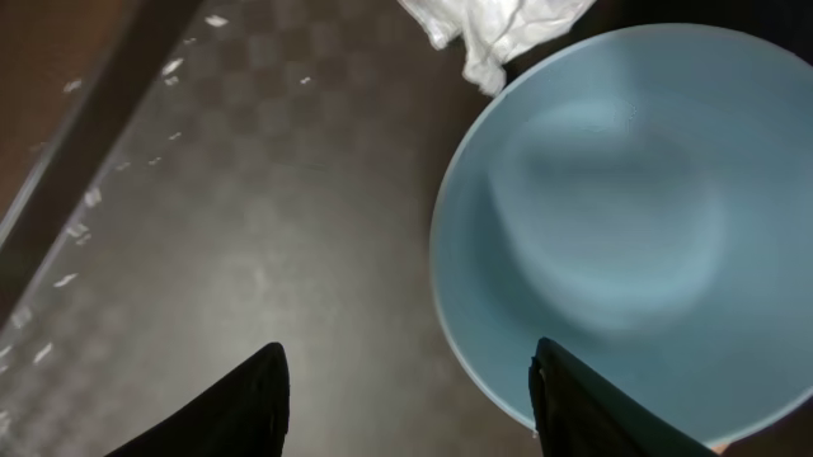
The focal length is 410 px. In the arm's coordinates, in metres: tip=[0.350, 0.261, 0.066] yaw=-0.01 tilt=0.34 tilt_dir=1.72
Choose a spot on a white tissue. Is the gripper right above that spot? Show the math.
White tissue: at (503, 26)
Where the gripper would land: (413, 295)
Gap right in the picture ≈ 0.031 m
Gap up in the picture ≈ 0.100 m
Picture right, in the arm's axes = (cos(yaw), sin(yaw)) = (cos(-0.01), sin(-0.01)) = (1.000, -0.010)
Picture up, in the arm's axes = (-sin(yaw), cos(yaw)) = (0.010, 1.000)
Move = gap right · picture right + gap up · picture up = 0.031 · (1.000, -0.010) + 0.100 · (0.010, 1.000) = (0.032, 0.100) m
Target = tip + move = (0.350, 0.261) + (0.032, 0.100) = (0.382, 0.361) m
Distance to move = √(0.032² + 0.100²) = 0.105 m
Lined up (within 0.02 m)? 0.105 ≥ 0.02, so no
